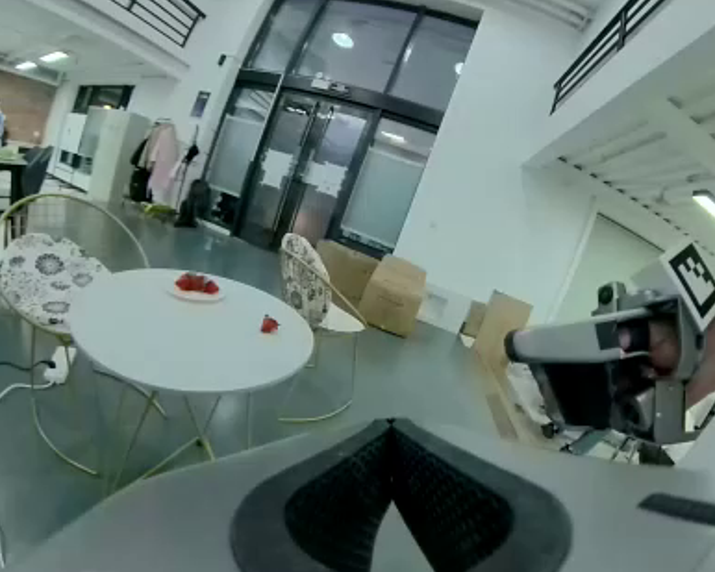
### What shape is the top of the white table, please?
Round

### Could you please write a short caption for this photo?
Strawberries on a white table indoors

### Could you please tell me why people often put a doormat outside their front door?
It lets people wipe dirt and moisture off their shoes before they step inside.

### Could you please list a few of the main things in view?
Table, chairs, strawberries, cardboard boxes, glass doors, gripper

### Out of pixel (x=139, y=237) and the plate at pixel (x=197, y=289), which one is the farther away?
pixel (x=139, y=237)

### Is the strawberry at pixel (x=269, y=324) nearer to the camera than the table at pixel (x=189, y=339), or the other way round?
table

